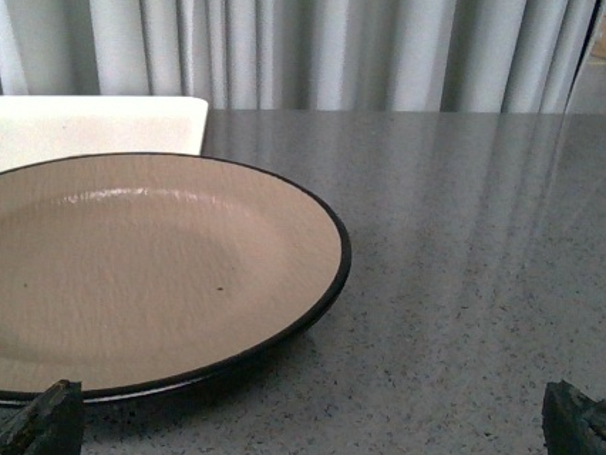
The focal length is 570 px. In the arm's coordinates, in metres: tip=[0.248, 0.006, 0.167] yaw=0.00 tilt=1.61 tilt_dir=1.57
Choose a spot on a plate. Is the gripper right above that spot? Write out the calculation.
Plate: at (130, 275)
Going straight down, the gripper lands: below the picture
Offset right in the picture ≈ -0.075 m
Offset up in the picture ≈ 0.179 m
Picture right, in the arm's axes = (cos(yaw), sin(yaw)) = (cos(0.00), sin(0.00)) = (1.000, 0.000)
Picture up, in the arm's axes = (-sin(yaw), cos(yaw)) = (0.000, 1.000)
Move = offset right × picture right + offset up × picture up = -0.075 × (1.000, 0.000) + 0.179 × (0.000, 1.000) = (-0.075, 0.179) m
New position = tip + move = (0.248, 0.006) + (-0.075, 0.179) = (0.173, 0.185) m
Distance to move = √((-0.075)² + 0.179²) = 0.194 m
Lined up (within 0.02 m)? 0.194 ≥ 0.02, so no
